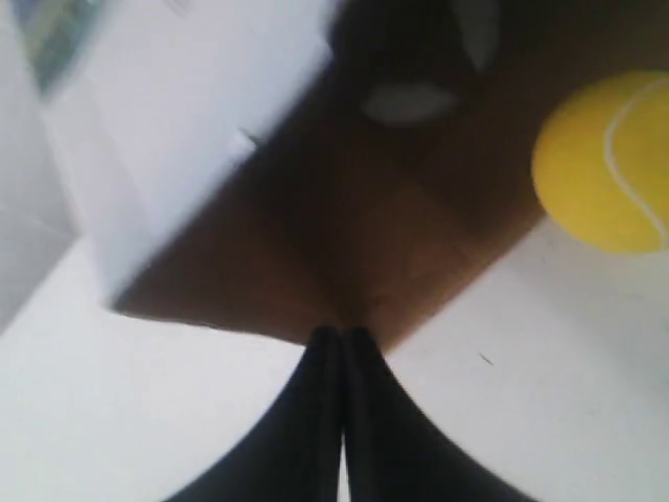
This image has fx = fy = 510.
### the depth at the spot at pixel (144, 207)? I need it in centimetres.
14.2 cm.

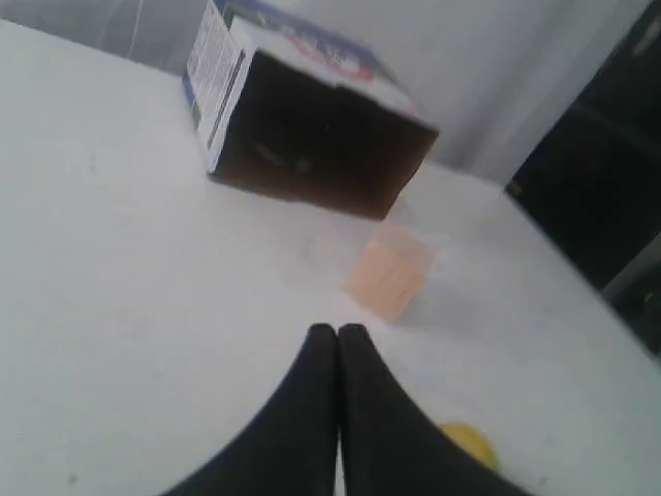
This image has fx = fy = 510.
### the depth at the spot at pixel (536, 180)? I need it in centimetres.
245.1 cm.

